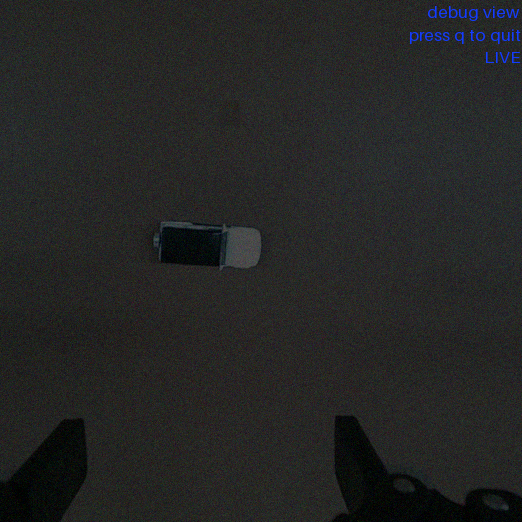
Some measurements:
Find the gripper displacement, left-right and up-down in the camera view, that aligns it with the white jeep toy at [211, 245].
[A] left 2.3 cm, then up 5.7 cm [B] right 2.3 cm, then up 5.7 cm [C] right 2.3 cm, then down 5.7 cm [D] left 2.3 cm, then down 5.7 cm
A
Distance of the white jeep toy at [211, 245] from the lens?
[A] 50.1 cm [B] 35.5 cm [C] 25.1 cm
A
